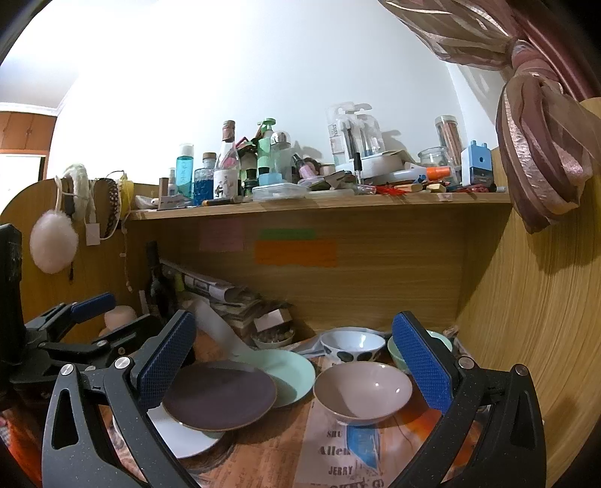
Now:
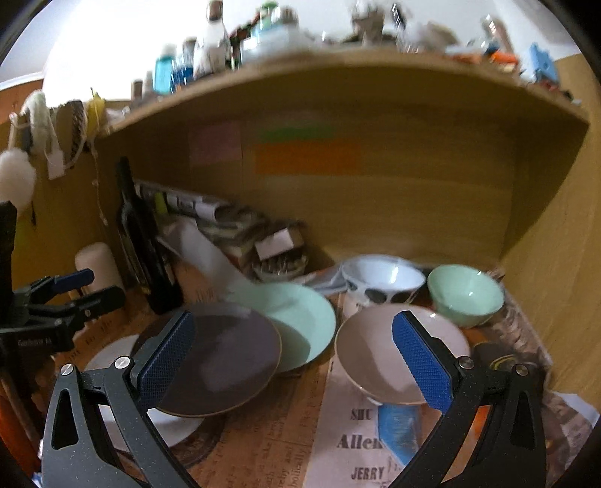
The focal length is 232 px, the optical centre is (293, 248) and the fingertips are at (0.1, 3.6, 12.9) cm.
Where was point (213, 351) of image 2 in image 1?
[224, 389]
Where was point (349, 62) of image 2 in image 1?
[323, 196]
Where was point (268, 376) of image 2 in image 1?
[267, 407]
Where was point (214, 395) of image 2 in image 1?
[226, 416]
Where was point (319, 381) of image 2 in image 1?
[304, 413]
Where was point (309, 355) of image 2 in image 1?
[296, 397]
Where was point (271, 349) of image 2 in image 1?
[268, 389]
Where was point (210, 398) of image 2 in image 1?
[223, 418]
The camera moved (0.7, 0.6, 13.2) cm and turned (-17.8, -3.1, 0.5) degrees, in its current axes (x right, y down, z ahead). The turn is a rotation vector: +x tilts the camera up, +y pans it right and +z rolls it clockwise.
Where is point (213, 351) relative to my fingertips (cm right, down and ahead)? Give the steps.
Same point in image 1: (224, 389)
Lens distortion: too large to triangulate
Estimated depth ≈ 25.9 cm
Right of the camera ≈ -10.2 cm
Down from the camera ≈ 13.0 cm
From the fingertips = (right, down, depth) − fingertips = (-10.2, 13.0, 25.9) − (0.1, 3.6, 12.9) = (-10.3, 9.4, 13.0) cm
Between the fingers? no
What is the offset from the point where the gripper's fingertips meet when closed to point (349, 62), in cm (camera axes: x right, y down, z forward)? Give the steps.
Same point in image 1: (323, 196)
Lens distortion: too large to triangulate
Estimated depth ≈ 14.4 cm
Right of the camera ≈ 4.7 cm
Down from the camera ≈ -15.7 cm
From the fingertips = (right, down, depth) − fingertips = (4.7, -15.7, 14.4) − (0.1, 3.6, 12.9) = (4.6, -19.3, 1.5) cm
Between the fingers? no
